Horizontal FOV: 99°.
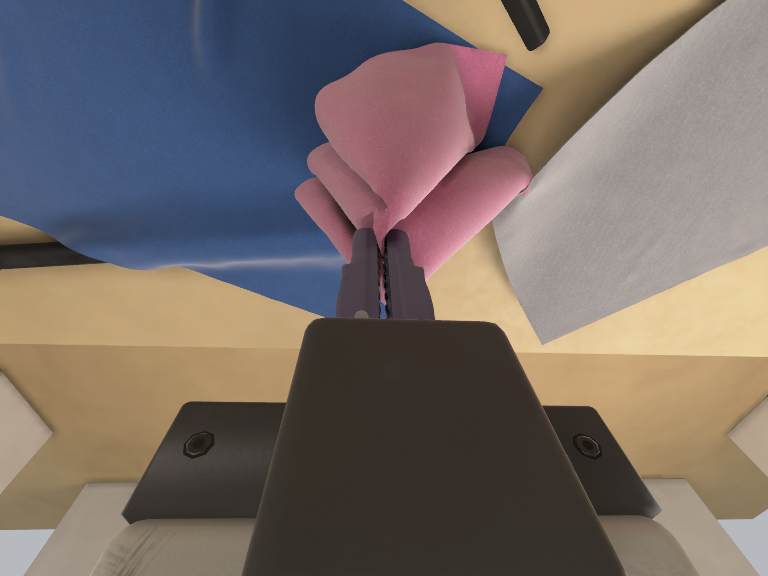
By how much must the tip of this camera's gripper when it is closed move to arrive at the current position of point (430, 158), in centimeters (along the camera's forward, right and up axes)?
(1.3, 2.7, 4.8)

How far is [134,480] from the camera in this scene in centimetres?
208.7

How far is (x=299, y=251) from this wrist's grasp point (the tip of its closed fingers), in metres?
0.26

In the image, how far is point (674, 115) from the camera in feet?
1.20

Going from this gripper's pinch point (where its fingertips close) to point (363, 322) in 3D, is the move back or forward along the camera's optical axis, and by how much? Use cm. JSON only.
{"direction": "back", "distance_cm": 11.7}

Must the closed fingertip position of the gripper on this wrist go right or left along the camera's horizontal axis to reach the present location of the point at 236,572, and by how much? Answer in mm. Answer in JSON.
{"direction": "left", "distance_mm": 16}

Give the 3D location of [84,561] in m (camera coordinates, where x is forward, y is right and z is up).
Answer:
(1.749, -1.592, -1.454)

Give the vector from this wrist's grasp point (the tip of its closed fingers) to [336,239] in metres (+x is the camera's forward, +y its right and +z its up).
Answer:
(0.048, -0.029, 0.009)

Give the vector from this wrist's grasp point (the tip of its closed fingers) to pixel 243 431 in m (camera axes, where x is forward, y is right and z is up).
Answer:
(-0.110, -0.023, -0.047)

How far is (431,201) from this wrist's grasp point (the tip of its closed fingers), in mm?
60

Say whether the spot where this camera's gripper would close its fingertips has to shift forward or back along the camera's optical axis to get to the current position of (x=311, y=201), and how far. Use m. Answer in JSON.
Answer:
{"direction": "forward", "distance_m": 0.103}

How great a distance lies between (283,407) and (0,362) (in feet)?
7.43

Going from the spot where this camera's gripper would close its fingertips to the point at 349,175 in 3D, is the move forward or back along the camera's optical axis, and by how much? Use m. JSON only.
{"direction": "forward", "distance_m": 0.041}

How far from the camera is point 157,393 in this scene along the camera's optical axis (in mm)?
1647

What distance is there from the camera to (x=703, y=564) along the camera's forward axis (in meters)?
1.90

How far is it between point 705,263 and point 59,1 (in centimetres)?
80.6

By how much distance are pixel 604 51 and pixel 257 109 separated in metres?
0.36

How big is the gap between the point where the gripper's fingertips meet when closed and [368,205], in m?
0.02

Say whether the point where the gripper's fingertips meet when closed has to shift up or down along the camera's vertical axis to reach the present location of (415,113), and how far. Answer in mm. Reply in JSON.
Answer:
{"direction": "up", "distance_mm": 84}

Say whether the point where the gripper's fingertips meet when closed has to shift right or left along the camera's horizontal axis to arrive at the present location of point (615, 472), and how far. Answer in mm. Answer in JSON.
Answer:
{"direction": "right", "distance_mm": 41}
